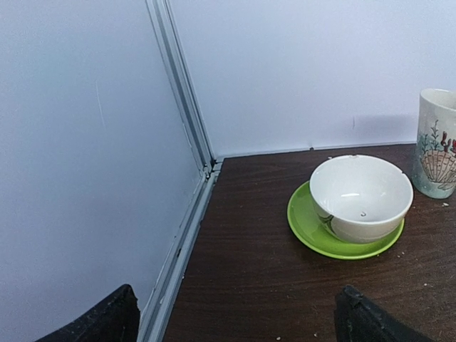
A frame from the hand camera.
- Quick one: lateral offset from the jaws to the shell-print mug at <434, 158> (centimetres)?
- 25.8 centimetres to the right
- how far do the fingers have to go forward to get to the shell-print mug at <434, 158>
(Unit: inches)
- 6.5 inches
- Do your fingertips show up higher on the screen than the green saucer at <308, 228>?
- no
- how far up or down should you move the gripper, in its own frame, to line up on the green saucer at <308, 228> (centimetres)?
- 7.9 centimetres down
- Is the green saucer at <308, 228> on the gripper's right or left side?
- right
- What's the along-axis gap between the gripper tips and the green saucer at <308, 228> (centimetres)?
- 16.0 centimetres
